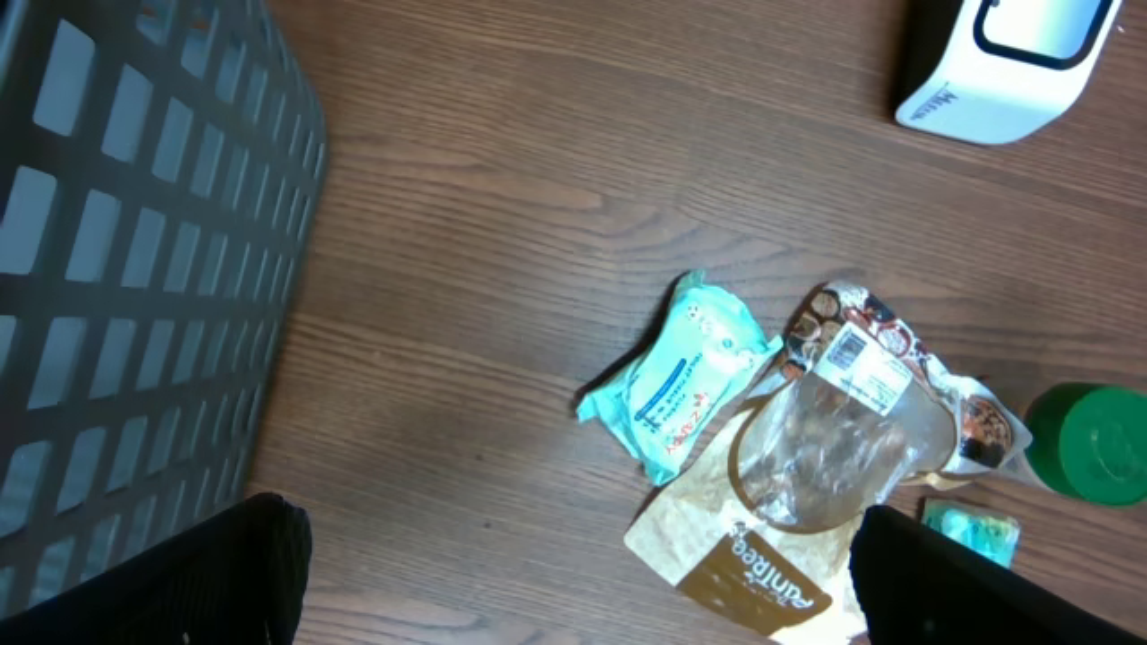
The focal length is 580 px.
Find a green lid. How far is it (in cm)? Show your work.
Position in the image: (1088, 420)
Edge pixels: (1086, 386), (1086, 498)
Span in the image = 498 − 386 = 112 px
Actual span ≈ 6.2 cm
Depth = focal length × actual span / span in the image = 580 × 6.2 / 112 = 32.1 cm
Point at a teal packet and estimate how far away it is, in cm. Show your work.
Position in the image: (658, 400)
Edge pixels: (624, 443), (740, 302)
Span in the image = √((740 − 624)² + (443 − 302)²) = 183 px
Actual span ≈ 11.5 cm
Depth = focal length × actual span / span in the image = 580 × 11.5 / 183 = 36.4 cm
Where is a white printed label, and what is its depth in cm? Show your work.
Position in the image: (857, 366)
Edge pixels: (848, 394), (881, 347)
Span in the image = √((881 − 848)² + (394 − 347)²) = 57 px
Actual span ≈ 3.6 cm
Depth = focal length × actual span / span in the image = 580 × 3.6 / 57 = 36.6 cm
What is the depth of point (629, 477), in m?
0.383
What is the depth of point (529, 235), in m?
0.383
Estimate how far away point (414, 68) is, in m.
0.381
